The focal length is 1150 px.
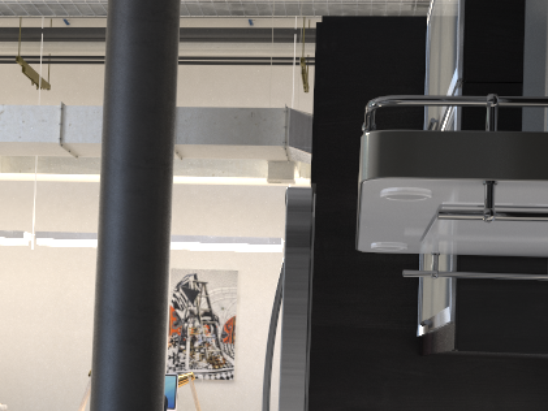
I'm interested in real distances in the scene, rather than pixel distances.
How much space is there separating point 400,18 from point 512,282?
1165 millimetres

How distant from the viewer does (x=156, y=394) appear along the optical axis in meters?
7.98

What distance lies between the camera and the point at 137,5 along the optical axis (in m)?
8.22

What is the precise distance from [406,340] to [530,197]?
1.56 meters

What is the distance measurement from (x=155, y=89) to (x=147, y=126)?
28 centimetres

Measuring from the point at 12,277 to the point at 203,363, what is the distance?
2350mm

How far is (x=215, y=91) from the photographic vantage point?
41.9ft

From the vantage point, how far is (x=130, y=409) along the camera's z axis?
25.7 feet

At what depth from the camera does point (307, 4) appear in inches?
421

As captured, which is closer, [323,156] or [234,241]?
[323,156]

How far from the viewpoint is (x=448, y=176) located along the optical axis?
3.70 feet

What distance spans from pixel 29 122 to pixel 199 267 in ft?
12.6

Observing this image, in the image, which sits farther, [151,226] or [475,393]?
[151,226]

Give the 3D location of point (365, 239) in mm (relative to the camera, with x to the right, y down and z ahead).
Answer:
(131, 50, 1675)

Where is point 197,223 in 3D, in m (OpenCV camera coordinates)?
(-0.84, 0.19, 12.58)

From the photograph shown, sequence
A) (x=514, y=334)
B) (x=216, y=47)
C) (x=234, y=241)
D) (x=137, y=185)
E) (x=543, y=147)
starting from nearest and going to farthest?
(x=543, y=147), (x=514, y=334), (x=137, y=185), (x=234, y=241), (x=216, y=47)

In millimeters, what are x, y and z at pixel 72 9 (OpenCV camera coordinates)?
(-1910, -1844, 11013)

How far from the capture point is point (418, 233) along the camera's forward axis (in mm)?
1575

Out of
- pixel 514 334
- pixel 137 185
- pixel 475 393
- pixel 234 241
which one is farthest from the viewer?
pixel 234 241

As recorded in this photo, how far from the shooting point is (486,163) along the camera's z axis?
3.70 ft

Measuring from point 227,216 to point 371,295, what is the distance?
983cm

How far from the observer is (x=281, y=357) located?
2763 millimetres
